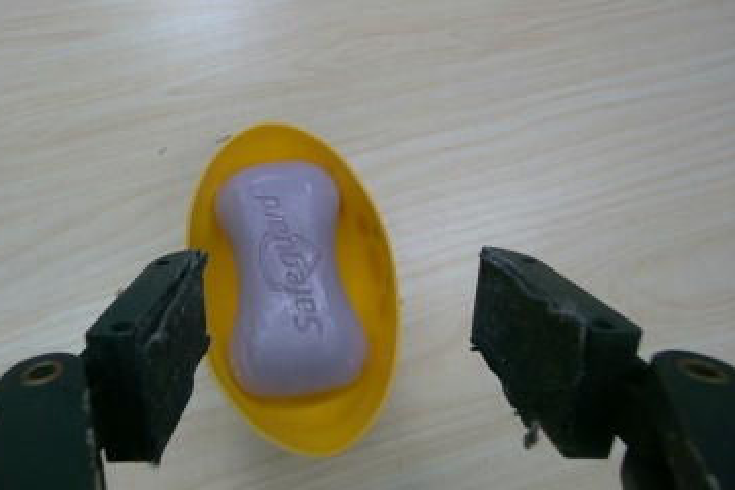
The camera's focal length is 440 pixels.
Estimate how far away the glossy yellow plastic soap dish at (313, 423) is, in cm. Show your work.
Physical size ≈ 13.0 cm
Opposite edges: (268, 125), (326, 455)
Apparent size = √((326 − 268)² + (455 − 125)²) = 335 px
Depth = focal length × physical size ÷ apparent size = 440 × 13.0 ÷ 335 = 17.1 cm
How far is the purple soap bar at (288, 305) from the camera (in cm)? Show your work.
Physical size ≈ 8.9 cm
Opposite edges: (263, 167), (305, 392)
Apparent size = √((305 − 263)² + (392 − 167)²) = 229 px
Depth = focal length × physical size ÷ apparent size = 440 × 8.9 ÷ 229 = 17.1 cm
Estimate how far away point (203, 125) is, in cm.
24.6
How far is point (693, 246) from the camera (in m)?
0.234
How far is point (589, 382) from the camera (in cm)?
7.1
